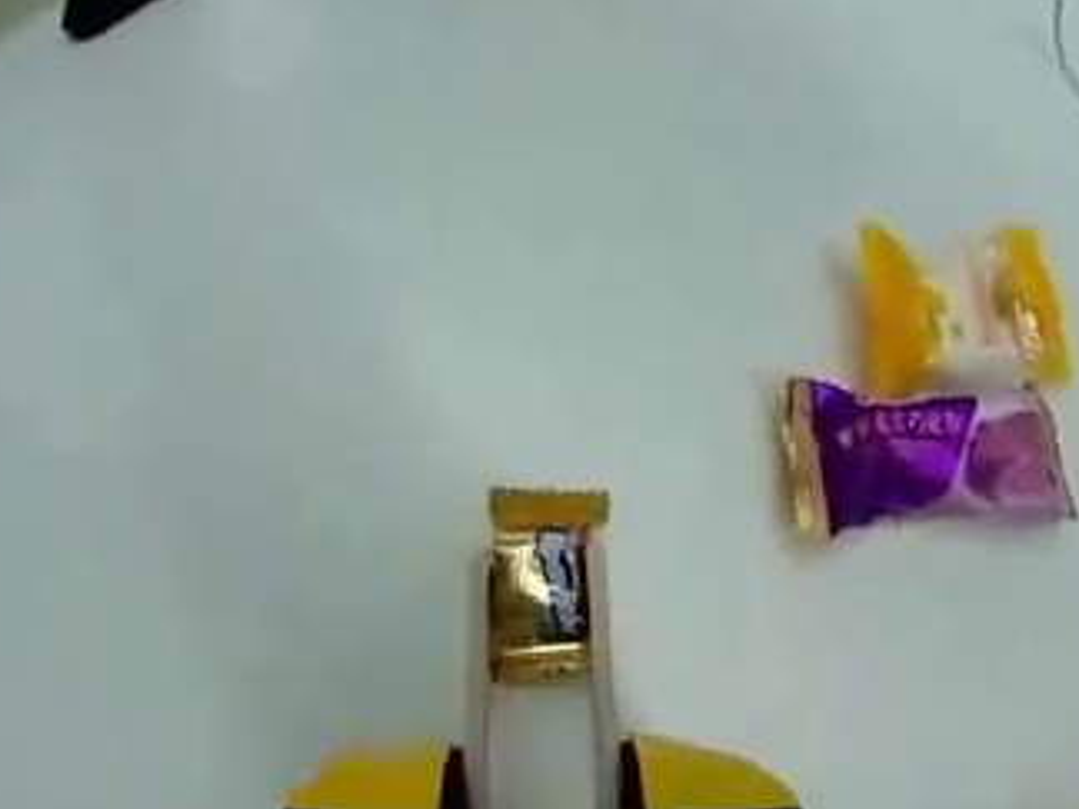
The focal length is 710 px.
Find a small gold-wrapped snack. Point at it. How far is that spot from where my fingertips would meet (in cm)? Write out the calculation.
Where the fingertips would meet: at (601, 701), depth ~ 12.8 cm
Small gold-wrapped snack: at (537, 524), depth ~ 15.6 cm
Forward = object depth - fingertip depth = 15.6 - 12.8 = 2.8 cm
Right of the fingertips ~ -1.2 cm
Down from the fingertips ~ -3.1 cm
Straight-line distance = sqrt(forward**2 + right**2 + down**2) = sqrt(2.8**2 + (-1.2)**2 + (-3.1)**2) = 4.3 cm
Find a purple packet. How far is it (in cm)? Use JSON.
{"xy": [937, 454], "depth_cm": 15.1}
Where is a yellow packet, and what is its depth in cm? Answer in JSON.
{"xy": [974, 321], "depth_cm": 16.6}
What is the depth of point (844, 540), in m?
0.162
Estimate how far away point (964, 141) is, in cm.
21.6
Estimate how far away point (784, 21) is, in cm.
25.1
